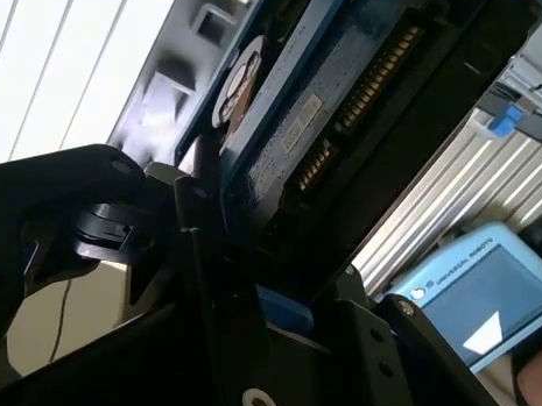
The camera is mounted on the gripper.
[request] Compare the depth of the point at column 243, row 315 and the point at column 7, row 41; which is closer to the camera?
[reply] the point at column 243, row 315
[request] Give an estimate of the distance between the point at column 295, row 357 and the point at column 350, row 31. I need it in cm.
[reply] 8 cm
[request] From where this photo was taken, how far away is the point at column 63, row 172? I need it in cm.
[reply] 10 cm
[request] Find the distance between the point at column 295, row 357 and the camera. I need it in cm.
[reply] 9 cm
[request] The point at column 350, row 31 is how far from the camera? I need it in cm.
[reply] 12 cm
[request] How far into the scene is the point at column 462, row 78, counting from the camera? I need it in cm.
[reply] 10 cm
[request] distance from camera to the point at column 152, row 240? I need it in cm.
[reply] 11 cm
